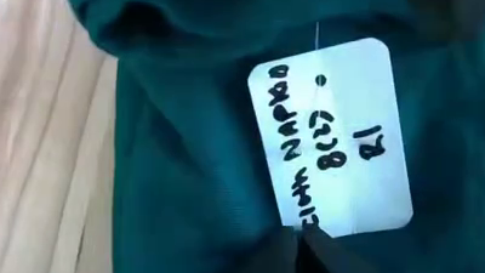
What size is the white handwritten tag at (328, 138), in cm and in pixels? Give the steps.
Actual size ≈ 5.0 cm
Opposite edges: (316, 51), (343, 236)
Size in the image = √((343 - 316)² + (236 - 51)²) = 187 px
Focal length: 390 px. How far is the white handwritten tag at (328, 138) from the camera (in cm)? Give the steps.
Distance from the camera = focal length · actual size / size in the image = 390 · 5.0 / 187 = 10.4 cm
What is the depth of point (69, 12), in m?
0.131
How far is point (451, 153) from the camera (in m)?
0.106
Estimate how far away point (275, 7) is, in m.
0.097
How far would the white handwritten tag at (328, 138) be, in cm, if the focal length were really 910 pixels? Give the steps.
Distance from the camera = focal length · actual size / size in the image = 910 · 5.0 / 187 = 24.3 cm
